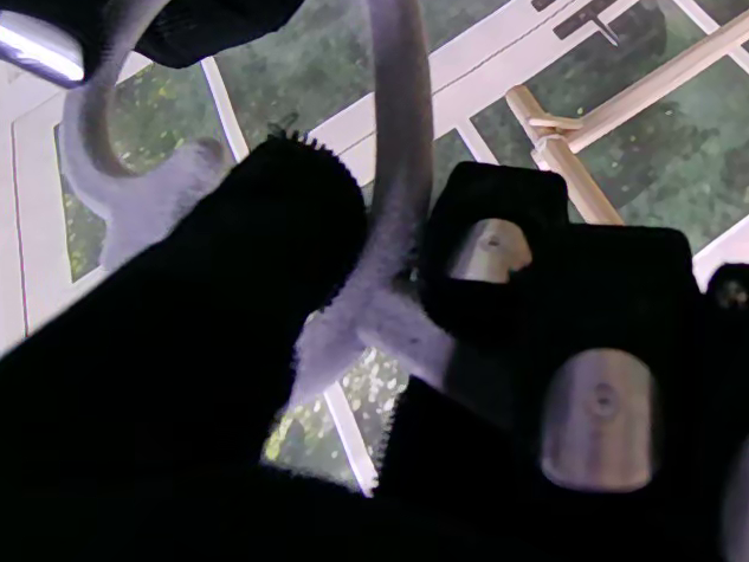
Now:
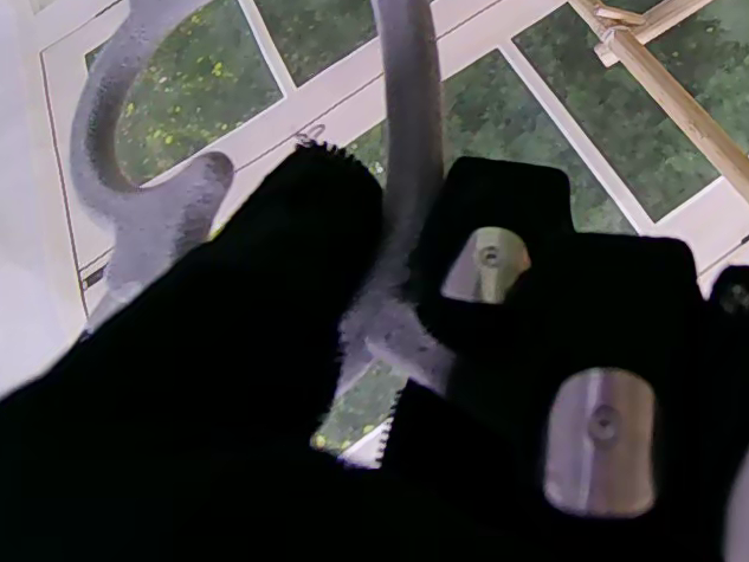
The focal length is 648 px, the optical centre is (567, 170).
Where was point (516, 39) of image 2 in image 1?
[474, 119]
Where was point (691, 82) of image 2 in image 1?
[647, 169]
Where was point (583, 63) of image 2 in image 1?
hidden
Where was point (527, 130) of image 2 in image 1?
hidden
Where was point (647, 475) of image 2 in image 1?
on the gripper
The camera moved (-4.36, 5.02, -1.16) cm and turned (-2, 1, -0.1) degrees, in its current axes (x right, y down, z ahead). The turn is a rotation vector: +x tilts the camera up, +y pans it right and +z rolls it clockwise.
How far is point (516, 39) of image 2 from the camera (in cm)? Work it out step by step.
In image 1: (474, 119)
Lens distortion: small
Corrected for the turn = (474, 119) rotated by (2, -1, 0.1) degrees = (462, 96)
Parallax in y = 96 - 39 = 57 px
Pixels from centre = 96 - 170 = -74 px
Depth = (focal length * move down - pixels from centre * move ahead) / parallax = (648 * 5.02 - (-74) * (-1.16)) / 57 = (3252.96 - 85.84) / 57 = 3167.12 / 57 = 55.6 cm
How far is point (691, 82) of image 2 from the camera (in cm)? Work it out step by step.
In image 1: (647, 169)
Lens distortion: small
Corrected for the turn = (647, 169) rotated by (2, -1, 0.1) degrees = (636, 147)
Parallax in y = 147 - 82 = 65 px
Pixels from centre = 147 - 170 = -23 px
Depth = (focal length * move down - pixels from centre * move ahead) / parallax = (648 * 5.02 - (-23) * (-1.16)) / 65 = (3252.96 - 26.68) / 65 = 3226.28 / 65 = 49.6 cm
